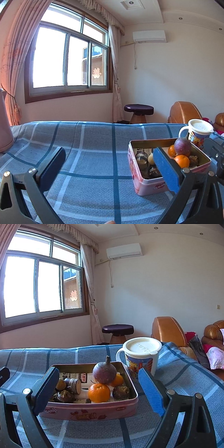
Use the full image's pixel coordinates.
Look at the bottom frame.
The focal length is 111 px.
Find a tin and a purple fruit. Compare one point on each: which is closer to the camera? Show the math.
Tin: pixel (89, 411), depth ≈ 15.5 cm
Purple fruit: pixel (104, 374), depth ≈ 21.9 cm
Compare the depths: 15.5 < 21.9
Answer: tin
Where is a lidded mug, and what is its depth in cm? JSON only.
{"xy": [141, 356], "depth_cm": 21.9}
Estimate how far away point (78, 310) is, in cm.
219.1
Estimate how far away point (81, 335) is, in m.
2.197
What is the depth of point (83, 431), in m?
0.136
